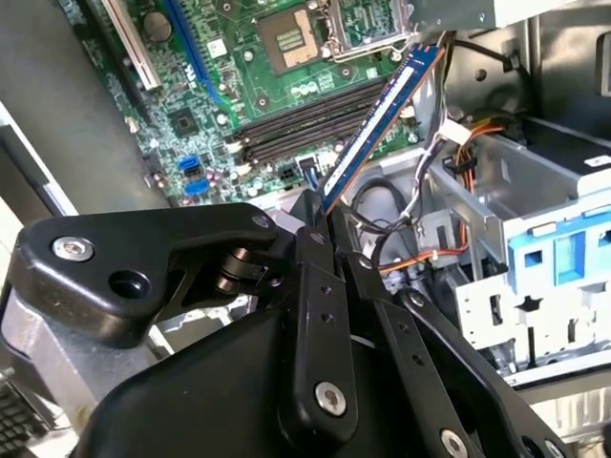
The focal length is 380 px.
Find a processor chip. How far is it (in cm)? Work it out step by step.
Pixel: (287, 32)
Edges: (265, 48), (312, 30)
Span in the image = sqrt((312 - 265)^2 + (48 - 30)^2) = 50 px
True span: about 4.1 cm
Depth = focal length * true span / span in the image = 380 * 4.1 / 50 = 31.2 cm
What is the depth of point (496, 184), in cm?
33.0
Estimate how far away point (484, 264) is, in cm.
29.6
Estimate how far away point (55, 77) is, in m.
0.26
